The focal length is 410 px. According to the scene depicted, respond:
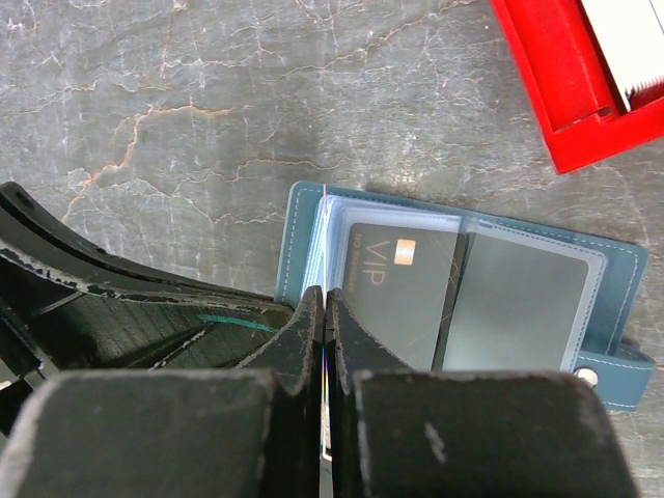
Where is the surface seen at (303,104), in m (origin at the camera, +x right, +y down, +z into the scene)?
(-0.015, -0.080, 0.223)

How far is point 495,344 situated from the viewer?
0.19 metres

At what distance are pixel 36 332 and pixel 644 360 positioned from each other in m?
0.22

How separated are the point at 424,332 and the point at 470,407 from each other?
0.17 metres

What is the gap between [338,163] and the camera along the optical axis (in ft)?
0.71

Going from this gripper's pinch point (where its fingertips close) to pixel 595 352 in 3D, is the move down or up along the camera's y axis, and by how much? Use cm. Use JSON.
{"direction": "down", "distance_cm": 2.5}

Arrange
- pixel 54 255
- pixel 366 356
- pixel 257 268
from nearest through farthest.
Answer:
pixel 366 356, pixel 54 255, pixel 257 268

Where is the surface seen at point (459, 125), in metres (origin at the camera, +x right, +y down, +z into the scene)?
(0.061, -0.059, 0.191)

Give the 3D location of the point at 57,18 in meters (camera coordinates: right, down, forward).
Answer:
(-0.201, -0.172, 0.297)

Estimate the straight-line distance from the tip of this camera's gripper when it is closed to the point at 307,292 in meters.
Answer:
0.01

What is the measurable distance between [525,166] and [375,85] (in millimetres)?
83

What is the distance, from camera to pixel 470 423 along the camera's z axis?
3.2 cm

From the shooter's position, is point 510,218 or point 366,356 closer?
point 366,356

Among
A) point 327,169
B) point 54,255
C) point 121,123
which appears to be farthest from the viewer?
point 121,123

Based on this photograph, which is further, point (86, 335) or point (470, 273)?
point (470, 273)

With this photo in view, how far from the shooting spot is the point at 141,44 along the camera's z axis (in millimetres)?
267

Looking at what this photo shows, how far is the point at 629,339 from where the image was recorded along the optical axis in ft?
0.56

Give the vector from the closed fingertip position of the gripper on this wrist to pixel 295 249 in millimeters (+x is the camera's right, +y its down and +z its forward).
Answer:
(-13, -18, 25)

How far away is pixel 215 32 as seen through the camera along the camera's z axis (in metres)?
0.24

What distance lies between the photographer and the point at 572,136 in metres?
0.14

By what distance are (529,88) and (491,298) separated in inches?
3.53

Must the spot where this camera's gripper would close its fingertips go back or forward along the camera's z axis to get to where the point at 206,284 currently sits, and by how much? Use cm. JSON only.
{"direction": "forward", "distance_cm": 2.0}

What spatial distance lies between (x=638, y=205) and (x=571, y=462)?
0.18 metres

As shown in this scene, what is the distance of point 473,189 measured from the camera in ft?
0.63

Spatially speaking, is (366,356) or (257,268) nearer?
(366,356)

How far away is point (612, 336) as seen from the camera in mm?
171

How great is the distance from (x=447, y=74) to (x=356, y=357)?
0.513 ft
